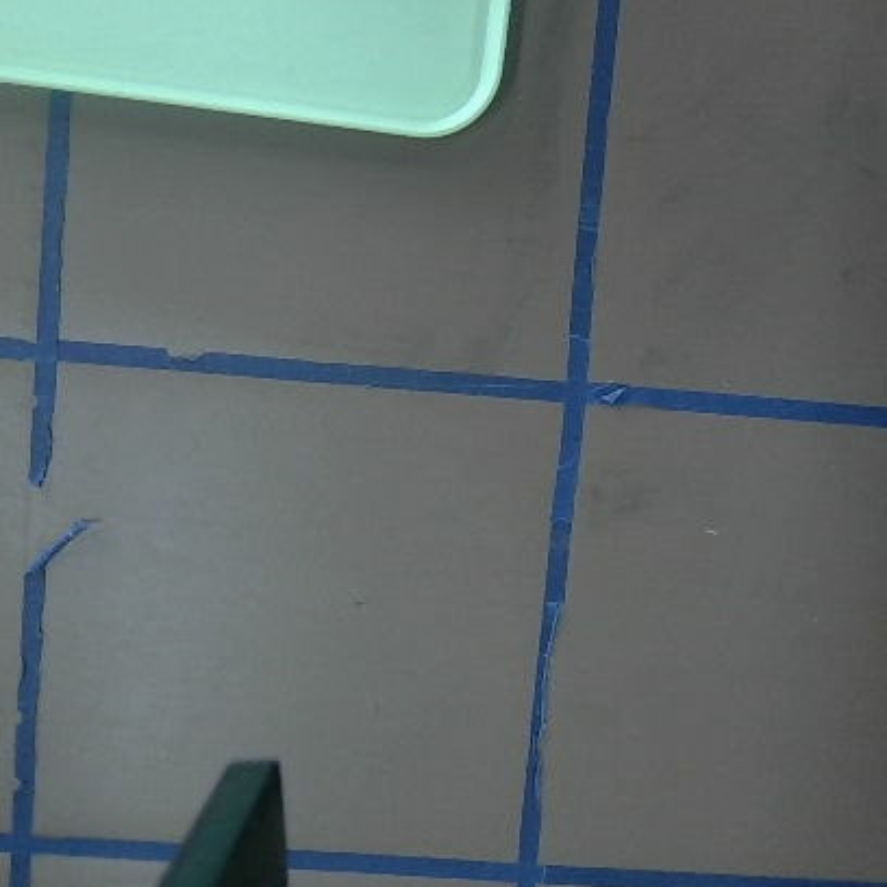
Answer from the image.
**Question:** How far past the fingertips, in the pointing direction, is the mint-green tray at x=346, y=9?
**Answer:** 0.311 m.

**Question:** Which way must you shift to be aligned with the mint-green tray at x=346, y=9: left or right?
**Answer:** Left.

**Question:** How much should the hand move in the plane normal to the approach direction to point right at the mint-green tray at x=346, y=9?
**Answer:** 0.087 m left, 0.208 m up.

